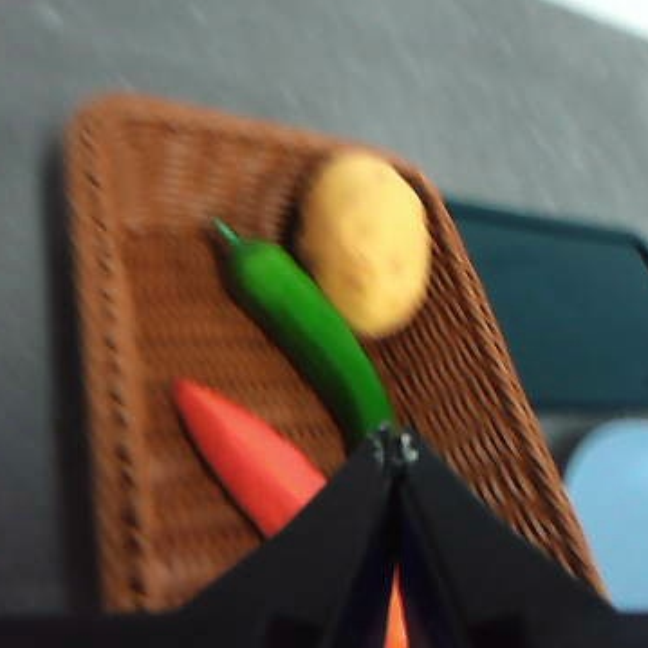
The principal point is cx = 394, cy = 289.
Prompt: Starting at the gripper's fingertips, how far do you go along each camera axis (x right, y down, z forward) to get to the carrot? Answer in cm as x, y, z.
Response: -5.6, 3.4, 19.7

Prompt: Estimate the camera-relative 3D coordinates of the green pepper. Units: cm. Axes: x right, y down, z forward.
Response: -3.8, 1.9, 37.1

